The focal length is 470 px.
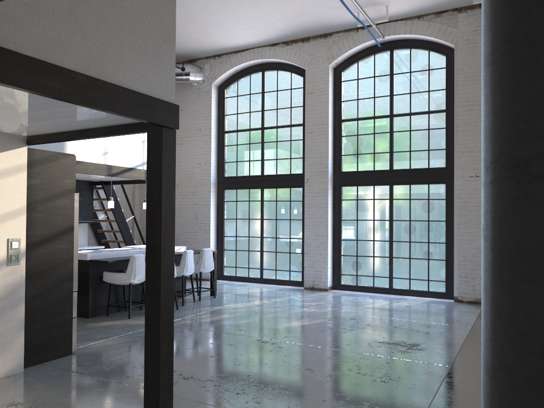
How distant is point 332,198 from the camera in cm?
1005

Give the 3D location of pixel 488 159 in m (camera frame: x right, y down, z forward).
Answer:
(0.73, -0.17, 1.59)

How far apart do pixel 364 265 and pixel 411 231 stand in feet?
3.99

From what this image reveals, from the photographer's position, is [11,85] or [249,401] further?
[249,401]

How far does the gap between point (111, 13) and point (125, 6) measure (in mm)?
147

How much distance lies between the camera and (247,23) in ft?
31.0

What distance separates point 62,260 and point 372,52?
743 centimetres

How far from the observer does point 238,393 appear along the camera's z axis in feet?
13.2

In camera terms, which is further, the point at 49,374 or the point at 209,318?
the point at 209,318

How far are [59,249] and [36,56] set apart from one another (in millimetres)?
2804

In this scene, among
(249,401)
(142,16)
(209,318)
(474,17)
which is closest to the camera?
(142,16)

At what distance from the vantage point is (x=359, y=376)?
449 centimetres

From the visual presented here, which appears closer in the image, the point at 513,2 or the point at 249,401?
the point at 513,2

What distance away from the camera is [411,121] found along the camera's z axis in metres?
9.38

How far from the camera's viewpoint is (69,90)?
112 inches

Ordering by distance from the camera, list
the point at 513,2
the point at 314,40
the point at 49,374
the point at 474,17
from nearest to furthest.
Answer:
the point at 513,2
the point at 49,374
the point at 474,17
the point at 314,40

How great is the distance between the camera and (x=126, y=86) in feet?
10.8

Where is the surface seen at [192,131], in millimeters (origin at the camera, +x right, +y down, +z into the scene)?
(-1973, -1969, 11623)

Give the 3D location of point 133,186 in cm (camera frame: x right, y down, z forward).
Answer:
(-363, -64, 1232)

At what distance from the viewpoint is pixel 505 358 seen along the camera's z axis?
1493 mm

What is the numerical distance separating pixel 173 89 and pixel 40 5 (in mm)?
1181

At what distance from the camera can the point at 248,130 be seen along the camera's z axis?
36.7 feet

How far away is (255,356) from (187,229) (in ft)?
22.6
